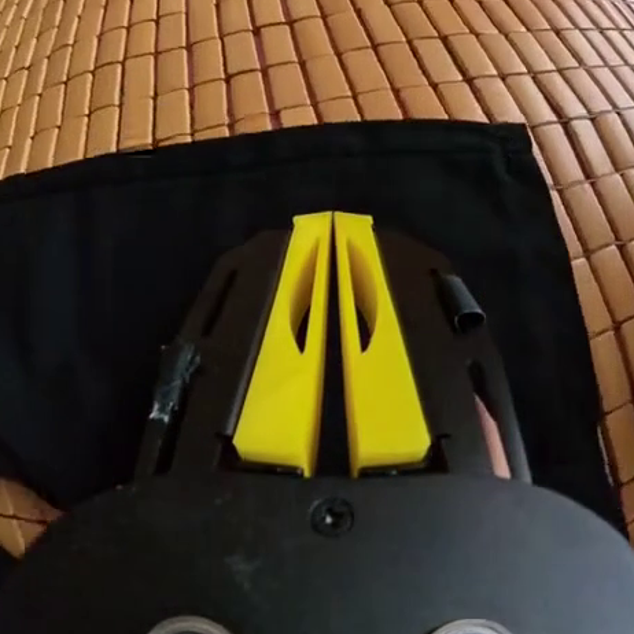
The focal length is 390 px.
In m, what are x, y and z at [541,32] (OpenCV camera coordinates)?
(0.158, -0.187, 0.188)

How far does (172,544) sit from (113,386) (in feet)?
0.47

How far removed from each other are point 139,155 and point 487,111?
0.653ft

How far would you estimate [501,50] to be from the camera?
187mm

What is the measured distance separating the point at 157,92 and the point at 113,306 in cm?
13.4

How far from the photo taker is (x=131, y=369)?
17.4 centimetres

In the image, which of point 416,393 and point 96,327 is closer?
point 416,393

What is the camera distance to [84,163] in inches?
7.43

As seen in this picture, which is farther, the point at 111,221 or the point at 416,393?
the point at 111,221

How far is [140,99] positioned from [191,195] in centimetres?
8.7

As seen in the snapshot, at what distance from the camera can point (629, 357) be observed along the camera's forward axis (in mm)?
161

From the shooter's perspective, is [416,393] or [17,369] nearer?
[416,393]

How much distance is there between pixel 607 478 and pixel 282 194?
216 mm

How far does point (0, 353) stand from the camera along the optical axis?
0.17 m

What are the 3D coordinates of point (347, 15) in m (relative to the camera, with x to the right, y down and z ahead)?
(0.019, -0.192, 0.197)

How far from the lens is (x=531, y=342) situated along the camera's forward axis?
0.16 meters

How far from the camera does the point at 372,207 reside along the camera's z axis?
0.579 feet

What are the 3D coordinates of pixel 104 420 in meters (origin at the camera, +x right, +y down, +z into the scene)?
(-0.100, 0.054, 0.171)

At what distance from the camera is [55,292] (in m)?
0.18

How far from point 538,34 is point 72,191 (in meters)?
0.32

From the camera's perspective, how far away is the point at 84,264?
179 millimetres
